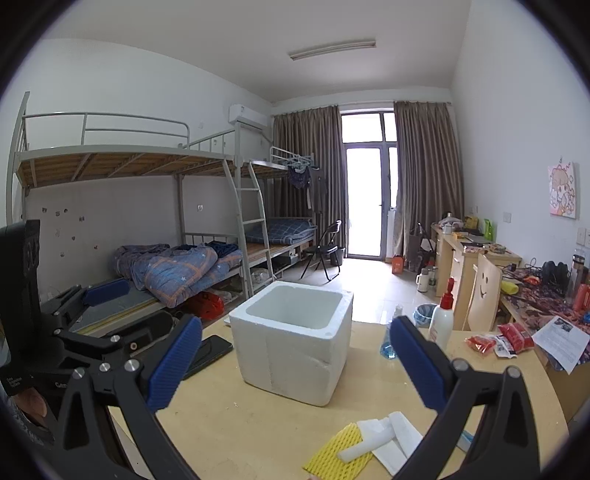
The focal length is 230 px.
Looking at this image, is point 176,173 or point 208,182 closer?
point 176,173

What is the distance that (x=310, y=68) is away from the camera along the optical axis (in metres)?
2.588

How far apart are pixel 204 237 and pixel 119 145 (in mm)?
1752

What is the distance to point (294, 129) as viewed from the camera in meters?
3.774

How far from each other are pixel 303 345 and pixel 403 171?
358.8cm

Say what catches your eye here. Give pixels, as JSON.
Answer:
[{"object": "net", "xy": [332, 456]}]

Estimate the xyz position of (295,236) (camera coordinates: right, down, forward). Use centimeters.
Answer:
(0.2, -21.6, 332.7)

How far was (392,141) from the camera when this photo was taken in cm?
326.1

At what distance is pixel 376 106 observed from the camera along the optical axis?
3.116m

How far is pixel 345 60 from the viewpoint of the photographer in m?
2.294

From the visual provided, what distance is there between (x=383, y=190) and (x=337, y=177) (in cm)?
80.6

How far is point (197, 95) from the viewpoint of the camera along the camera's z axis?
2384 millimetres

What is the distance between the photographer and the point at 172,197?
2.373 metres

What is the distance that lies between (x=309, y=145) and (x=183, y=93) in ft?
7.614

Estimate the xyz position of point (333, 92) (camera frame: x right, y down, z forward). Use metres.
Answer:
(0.699, -2.914, 3.362)

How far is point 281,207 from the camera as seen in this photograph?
4.247 metres

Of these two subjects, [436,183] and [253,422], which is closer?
[253,422]

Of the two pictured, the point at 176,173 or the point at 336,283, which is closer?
the point at 176,173
